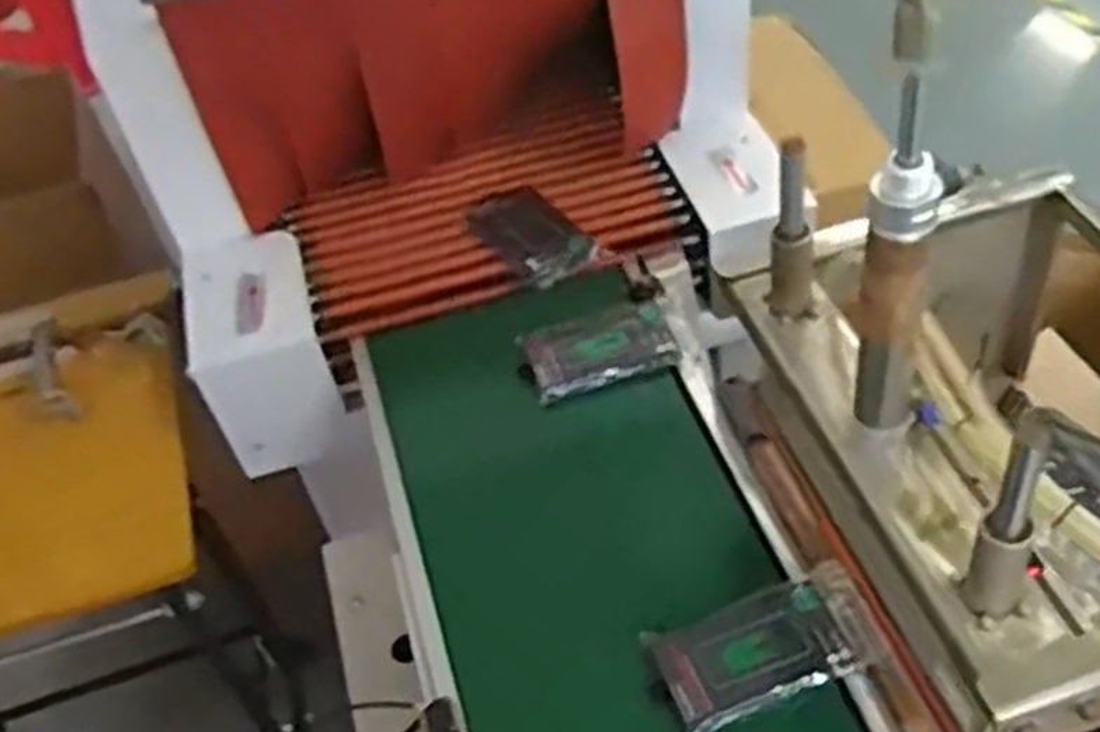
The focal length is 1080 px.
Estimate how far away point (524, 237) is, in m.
1.133
